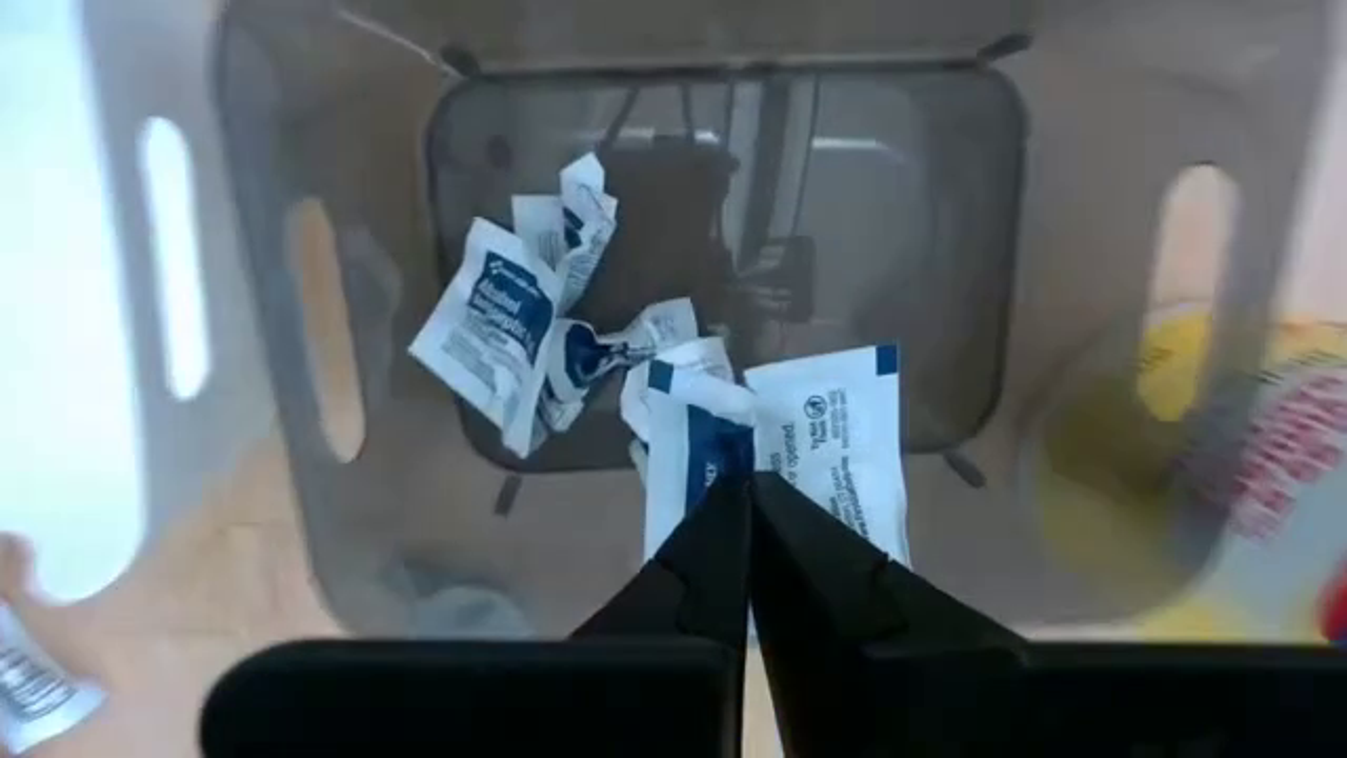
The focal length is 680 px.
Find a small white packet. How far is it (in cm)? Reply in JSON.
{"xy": [478, 346], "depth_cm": 18.6}
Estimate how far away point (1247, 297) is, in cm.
14.5
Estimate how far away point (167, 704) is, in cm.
23.8
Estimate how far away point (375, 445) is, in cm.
21.5
